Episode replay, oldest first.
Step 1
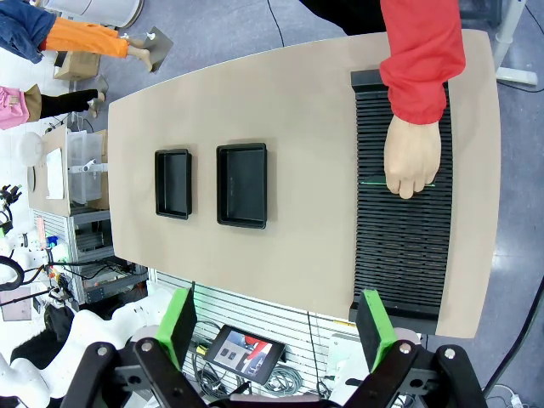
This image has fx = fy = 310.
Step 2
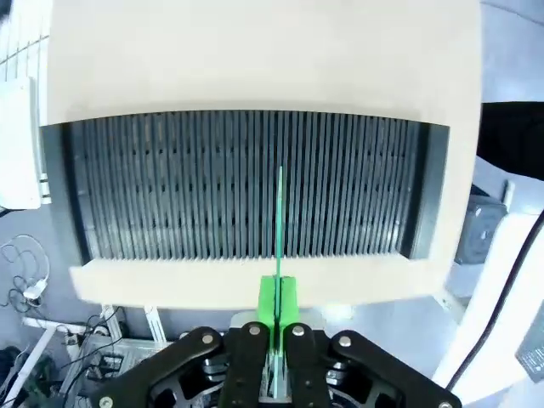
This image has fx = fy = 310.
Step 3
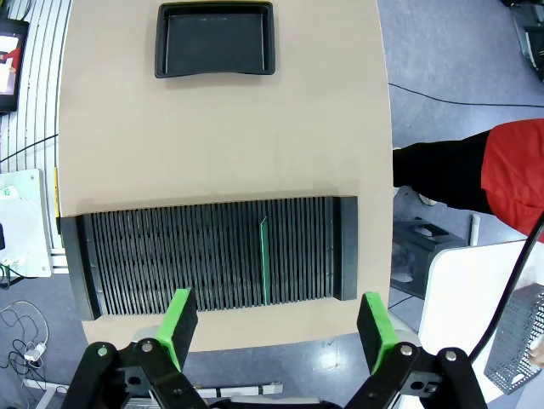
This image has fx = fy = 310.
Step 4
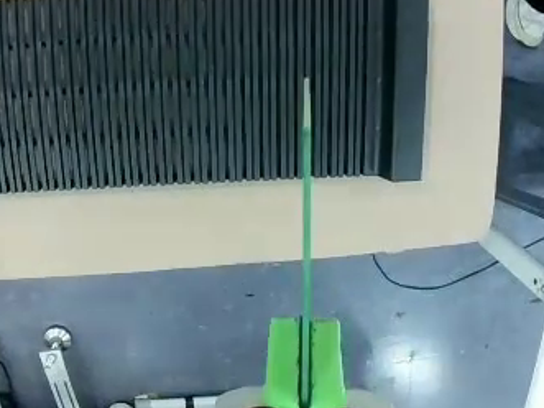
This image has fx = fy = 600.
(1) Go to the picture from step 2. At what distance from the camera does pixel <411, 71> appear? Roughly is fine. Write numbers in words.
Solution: thirty-three centimetres
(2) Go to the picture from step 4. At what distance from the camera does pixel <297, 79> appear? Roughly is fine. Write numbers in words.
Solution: fifty-one centimetres
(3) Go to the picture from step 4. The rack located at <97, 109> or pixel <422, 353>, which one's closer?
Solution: the rack located at <97, 109>
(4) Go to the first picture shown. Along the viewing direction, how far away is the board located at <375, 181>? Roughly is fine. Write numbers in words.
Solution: fifty-four centimetres
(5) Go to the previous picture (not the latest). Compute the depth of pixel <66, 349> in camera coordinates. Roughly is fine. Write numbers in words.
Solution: one hundred thirty-three centimetres
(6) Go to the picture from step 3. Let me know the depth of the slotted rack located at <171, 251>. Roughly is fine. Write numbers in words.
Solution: forty-six centimetres
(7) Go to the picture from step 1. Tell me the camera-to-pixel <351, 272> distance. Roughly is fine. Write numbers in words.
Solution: sixty-one centimetres
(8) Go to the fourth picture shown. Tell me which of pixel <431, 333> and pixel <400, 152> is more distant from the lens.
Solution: pixel <431, 333>
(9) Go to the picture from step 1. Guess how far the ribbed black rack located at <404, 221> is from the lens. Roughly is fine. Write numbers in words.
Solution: fifty-two centimetres
